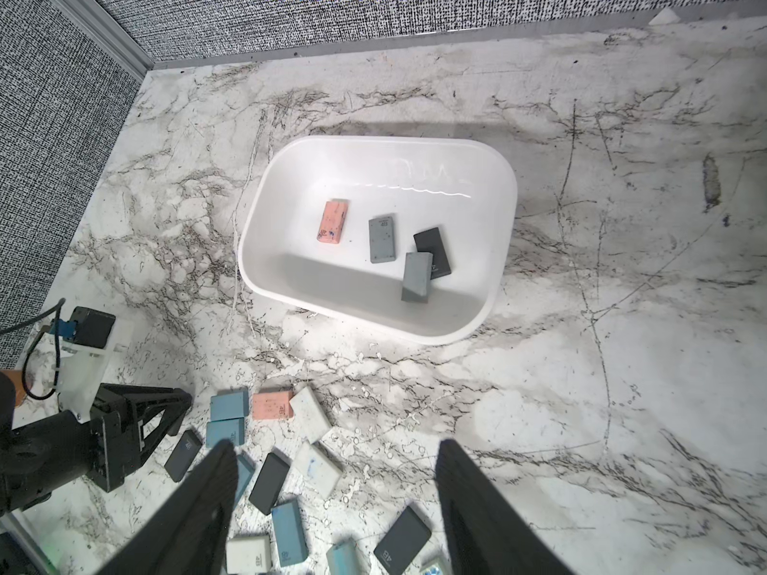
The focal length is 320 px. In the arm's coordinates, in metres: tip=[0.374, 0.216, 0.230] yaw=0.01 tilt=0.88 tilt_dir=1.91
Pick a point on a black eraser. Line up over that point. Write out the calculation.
Black eraser: pixel (427, 240)
Going straight down, the gripper lands at: (429, 427)
Offset right in the image ≈ 0.015 m
Offset up in the image ≈ 0.160 m
Image right, in the arm's axes = (cos(yaw), sin(yaw)) = (cos(0.01), sin(0.01)) = (1.000, 0.010)
Image up, in the arm's axes = (-sin(yaw), cos(yaw)) = (-0.010, 1.000)
Move = offset right * image right + offset up * image up = 0.015 * (1.000, 0.010) + 0.160 * (-0.010, 1.000) = (0.013, 0.160) m
Goal = tip + move = (0.374, 0.216) + (0.013, 0.160) = (0.387, 0.376) m
Distance to move = sqrt(0.013^2 + 0.160^2) = 0.161 m
Already lined up (within 0.02 m)? 0.161 >= 0.02, so no
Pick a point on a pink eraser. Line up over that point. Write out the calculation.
Pink eraser: pixel (335, 210)
Going straight down, the gripper lands at: (429, 427)
Offset right in the image ≈ -0.086 m
Offset up in the image ≈ 0.213 m
Image right, in the arm's axes = (cos(yaw), sin(yaw)) = (cos(0.01), sin(0.01)) = (1.000, 0.010)
Image up, in the arm's axes = (-sin(yaw), cos(yaw)) = (-0.010, 1.000)
Move = offset right * image right + offset up * image up = -0.086 * (1.000, 0.010) + 0.213 * (-0.010, 1.000) = (-0.088, 0.212) m
Goal = tip + move = (0.374, 0.216) + (-0.088, 0.212) = (0.286, 0.428) m
Distance to move = sqrt((-0.088)^2 + 0.212^2) = 0.230 m
Already lined up (within 0.02 m)? 0.230 >= 0.02, so no
